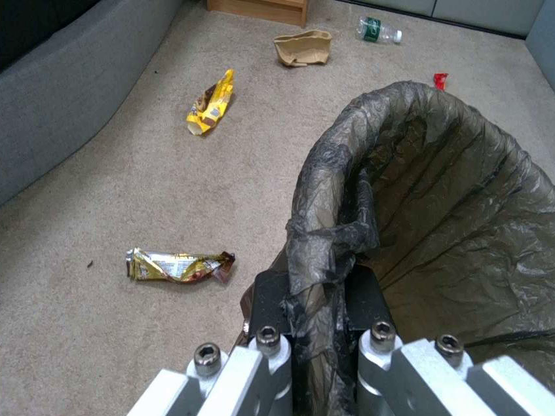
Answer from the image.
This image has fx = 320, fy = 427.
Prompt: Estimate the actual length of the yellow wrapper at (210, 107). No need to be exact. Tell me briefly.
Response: It measures roughly 18 cm.

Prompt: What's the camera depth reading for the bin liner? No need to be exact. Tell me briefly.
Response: Somewhere near 20 cm.

